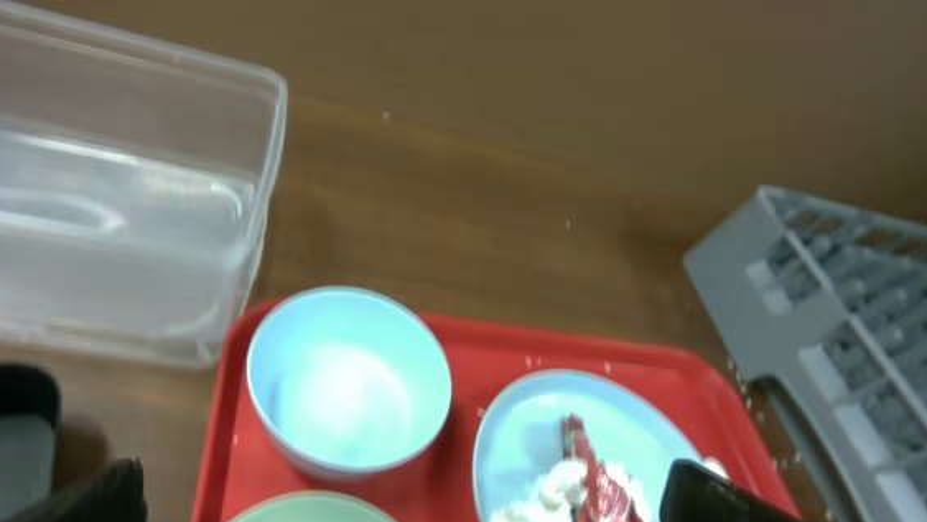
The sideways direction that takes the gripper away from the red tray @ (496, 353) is left.
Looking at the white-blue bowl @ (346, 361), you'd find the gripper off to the right in this shot.
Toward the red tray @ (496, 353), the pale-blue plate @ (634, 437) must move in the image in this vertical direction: up.
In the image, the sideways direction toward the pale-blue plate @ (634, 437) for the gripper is right.
